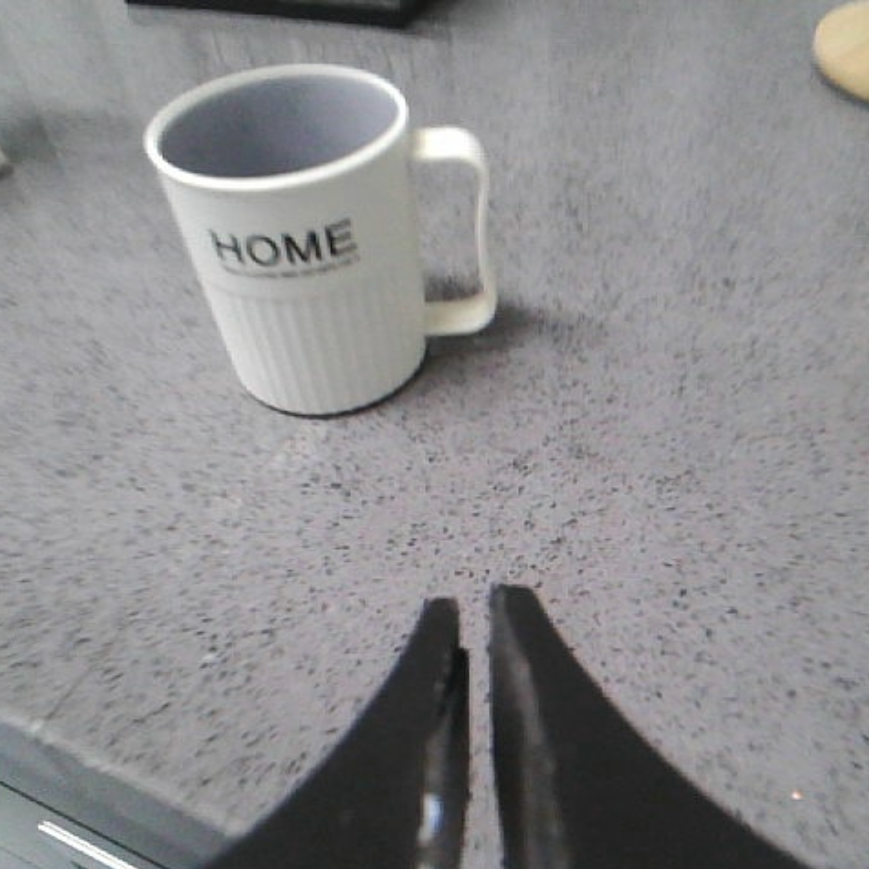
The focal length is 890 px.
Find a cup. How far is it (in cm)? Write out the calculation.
Pixel: (298, 283)
Endpoints: (280, 67), (407, 378)
Size in pixels = √((407 - 280)² + (378 - 67)²) = 336 px
Real size ≈ 11.3 cm
Distance = focal length · real size / size in pixels = 890 · 11.3 / 336 = 29.9 cm
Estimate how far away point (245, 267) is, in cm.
27.3
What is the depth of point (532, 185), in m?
0.435
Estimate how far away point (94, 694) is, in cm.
24.7
